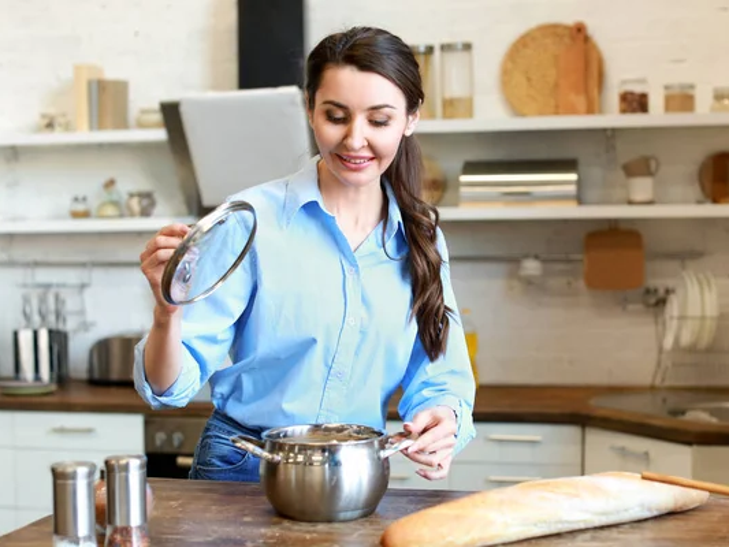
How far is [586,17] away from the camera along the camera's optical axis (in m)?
4.08

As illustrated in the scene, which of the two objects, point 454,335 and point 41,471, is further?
point 41,471

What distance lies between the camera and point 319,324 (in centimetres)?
203

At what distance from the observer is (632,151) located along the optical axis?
4087 mm

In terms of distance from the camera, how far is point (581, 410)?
139 inches

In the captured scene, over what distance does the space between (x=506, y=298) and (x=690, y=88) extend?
102cm

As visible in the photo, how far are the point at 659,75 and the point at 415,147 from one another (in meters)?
2.15

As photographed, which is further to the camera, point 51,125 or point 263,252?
point 51,125

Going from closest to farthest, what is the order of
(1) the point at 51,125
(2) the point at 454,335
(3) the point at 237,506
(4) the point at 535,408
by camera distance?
(3) the point at 237,506
(2) the point at 454,335
(4) the point at 535,408
(1) the point at 51,125

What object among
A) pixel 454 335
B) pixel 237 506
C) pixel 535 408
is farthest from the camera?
pixel 535 408

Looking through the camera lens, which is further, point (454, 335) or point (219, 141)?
point (219, 141)

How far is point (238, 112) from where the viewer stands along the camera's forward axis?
12.7 feet

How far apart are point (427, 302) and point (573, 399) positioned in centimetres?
181

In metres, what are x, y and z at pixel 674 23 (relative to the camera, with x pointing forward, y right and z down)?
(4.05, 1.15, -0.92)

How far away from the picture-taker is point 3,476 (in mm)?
3915

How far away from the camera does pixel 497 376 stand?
4.22 m

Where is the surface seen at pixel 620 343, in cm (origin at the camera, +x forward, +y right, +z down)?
(414, 97, 27)

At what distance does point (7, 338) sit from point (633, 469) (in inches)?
104

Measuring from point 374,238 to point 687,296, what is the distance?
2092 millimetres

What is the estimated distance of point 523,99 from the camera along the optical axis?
4059mm

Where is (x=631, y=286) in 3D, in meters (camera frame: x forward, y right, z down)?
(3.98, 0.97, 0.05)

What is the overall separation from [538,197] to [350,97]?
2065mm

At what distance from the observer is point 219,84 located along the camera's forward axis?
433 cm
